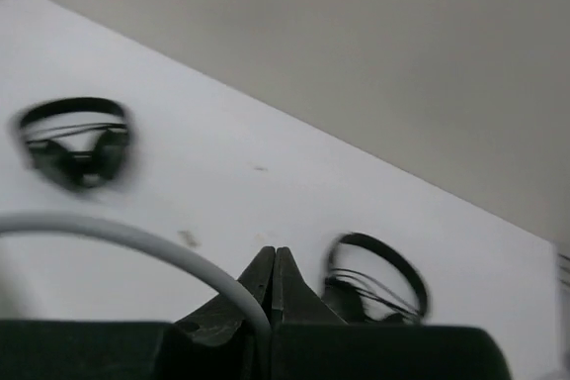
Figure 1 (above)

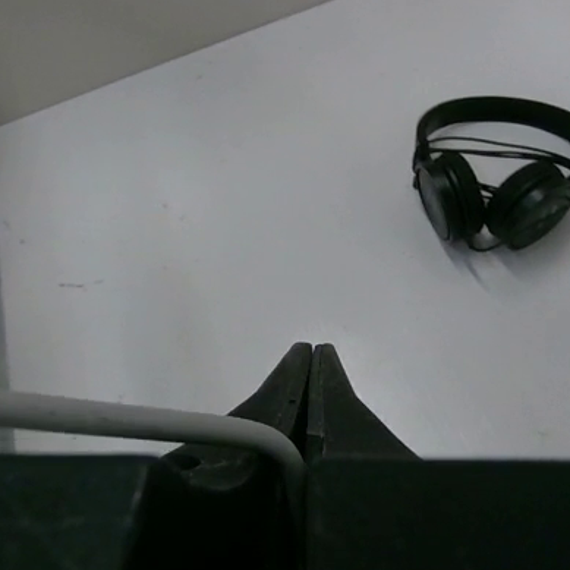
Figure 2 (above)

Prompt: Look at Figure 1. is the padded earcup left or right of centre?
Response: left

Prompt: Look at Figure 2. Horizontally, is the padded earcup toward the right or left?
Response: right

